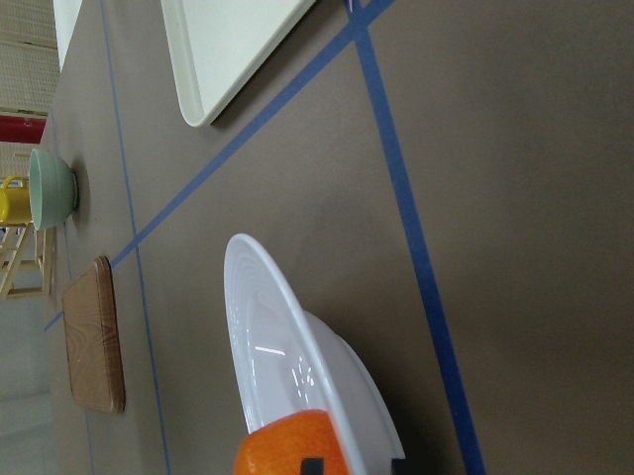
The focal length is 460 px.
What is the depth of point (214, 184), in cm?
37.3
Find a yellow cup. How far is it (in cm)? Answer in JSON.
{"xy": [14, 198], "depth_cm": 87.0}
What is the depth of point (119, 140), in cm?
57.1
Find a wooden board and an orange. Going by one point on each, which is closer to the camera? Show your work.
Wooden board: at (97, 388), depth: about 65.6 cm
Orange: at (275, 449), depth: about 18.2 cm
Comparison: 18.2 < 65.6
Closer: orange
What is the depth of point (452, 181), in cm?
19.6
